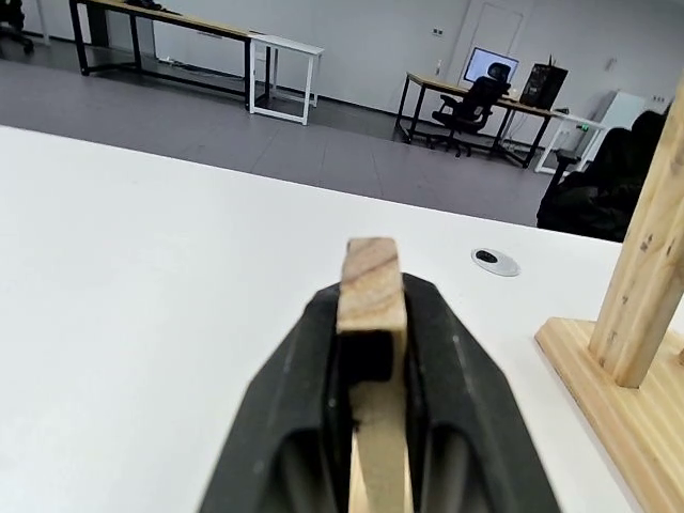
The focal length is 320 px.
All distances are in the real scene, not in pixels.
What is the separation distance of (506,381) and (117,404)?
209 mm

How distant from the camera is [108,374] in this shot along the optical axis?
0.193 metres

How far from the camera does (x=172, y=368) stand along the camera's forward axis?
8.07 inches

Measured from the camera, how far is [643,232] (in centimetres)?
20.9

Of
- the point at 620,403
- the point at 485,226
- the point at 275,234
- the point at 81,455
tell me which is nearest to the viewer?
the point at 81,455

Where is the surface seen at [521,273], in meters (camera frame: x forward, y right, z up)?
(0.408, 0.205, 0.000)

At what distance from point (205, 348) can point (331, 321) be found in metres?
0.186

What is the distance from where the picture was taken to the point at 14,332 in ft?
0.654

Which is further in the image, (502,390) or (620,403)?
(620,403)

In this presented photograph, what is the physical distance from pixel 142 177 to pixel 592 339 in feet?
1.580

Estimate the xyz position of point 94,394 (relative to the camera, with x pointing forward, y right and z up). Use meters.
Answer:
(0.183, -0.149, -0.069)

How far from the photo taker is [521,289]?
378 mm

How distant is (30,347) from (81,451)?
8.3 cm

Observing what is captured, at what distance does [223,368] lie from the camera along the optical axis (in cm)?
21.3

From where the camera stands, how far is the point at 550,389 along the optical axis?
0.847 ft

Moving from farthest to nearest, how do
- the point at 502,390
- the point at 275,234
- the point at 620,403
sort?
the point at 275,234 → the point at 620,403 → the point at 502,390

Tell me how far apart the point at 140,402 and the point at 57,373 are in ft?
0.174

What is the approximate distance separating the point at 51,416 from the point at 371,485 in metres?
0.182

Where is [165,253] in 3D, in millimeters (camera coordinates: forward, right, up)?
(288, -171, 17)

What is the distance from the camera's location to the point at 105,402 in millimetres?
181

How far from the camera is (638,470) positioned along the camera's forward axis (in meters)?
0.194

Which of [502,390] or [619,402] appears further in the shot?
[619,402]

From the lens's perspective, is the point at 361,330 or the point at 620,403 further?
the point at 620,403
